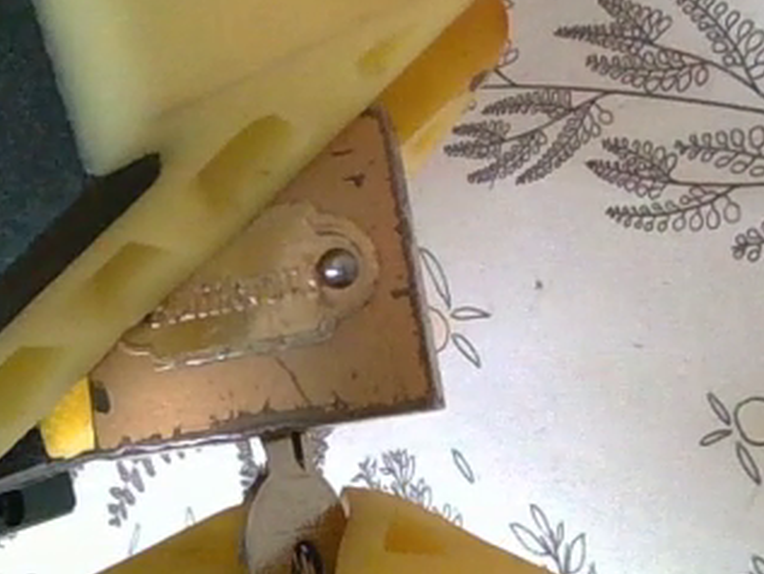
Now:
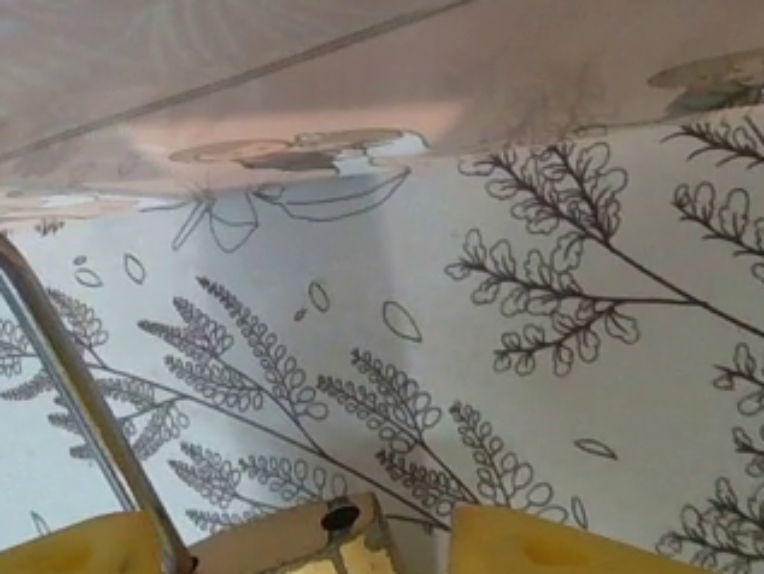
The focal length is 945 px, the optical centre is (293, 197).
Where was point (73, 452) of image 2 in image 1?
[471, 177]
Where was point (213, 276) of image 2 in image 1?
out of view
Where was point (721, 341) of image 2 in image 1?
out of view
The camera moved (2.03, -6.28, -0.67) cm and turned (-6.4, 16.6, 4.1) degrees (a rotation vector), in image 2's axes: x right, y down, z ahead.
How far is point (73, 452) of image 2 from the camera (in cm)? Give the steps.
Match in image 1: (471, 177)
Lens distortion: small
With the camera's turn undone = (471, 177) rotated by (6.4, -16.6, -4.1) degrees = (189, 68)
Disparity in y = 68 - 452 = -384 px
Pixels from centre = 68 - 197 = -129 px
Depth = (focal length × move down - pixels from centre × move ahead) / disparity = (945 × (-6.28) - (-129) × (-0.67)) / (-384) = (-5934.6 - 86.43) / (-384) = -6021.03 / (-384) = 15.7 cm
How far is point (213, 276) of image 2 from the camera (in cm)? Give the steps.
Match in image 1: out of view, so can't triangulate
Depth by eye ≈ 14.4 cm
